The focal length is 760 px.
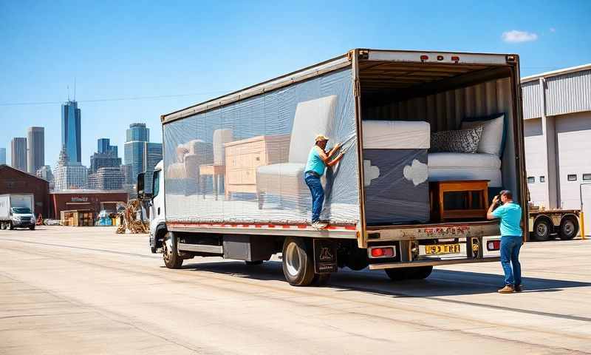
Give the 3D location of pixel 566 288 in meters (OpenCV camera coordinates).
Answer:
(4.65, 1.89, 13.08)

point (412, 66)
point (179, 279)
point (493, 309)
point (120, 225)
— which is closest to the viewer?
point (493, 309)

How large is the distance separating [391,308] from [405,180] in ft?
8.40

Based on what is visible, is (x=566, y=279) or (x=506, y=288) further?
(x=566, y=279)

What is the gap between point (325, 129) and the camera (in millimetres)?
12789

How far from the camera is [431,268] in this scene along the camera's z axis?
1527cm

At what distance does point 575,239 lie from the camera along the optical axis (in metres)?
31.4

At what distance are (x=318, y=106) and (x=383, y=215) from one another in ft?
7.10

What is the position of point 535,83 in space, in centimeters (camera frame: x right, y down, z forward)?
(1231, -484, 3919)

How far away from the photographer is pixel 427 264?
40.6ft

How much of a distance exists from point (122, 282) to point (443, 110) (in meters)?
7.58

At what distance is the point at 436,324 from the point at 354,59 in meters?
4.47

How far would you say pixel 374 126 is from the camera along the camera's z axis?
12.4m

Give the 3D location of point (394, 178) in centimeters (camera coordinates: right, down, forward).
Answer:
(163, 2, 1255)

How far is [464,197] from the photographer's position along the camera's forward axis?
13.6 metres

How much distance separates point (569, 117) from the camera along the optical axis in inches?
1481

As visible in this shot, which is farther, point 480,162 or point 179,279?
point 179,279

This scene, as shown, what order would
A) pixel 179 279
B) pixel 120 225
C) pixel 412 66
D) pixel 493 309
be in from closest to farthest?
pixel 493 309
pixel 412 66
pixel 179 279
pixel 120 225

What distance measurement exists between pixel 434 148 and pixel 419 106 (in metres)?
1.25

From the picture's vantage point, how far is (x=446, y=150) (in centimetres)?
1483

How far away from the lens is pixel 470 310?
10492 mm

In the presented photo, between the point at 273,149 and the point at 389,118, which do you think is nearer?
the point at 273,149

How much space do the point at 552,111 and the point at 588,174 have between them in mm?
3726
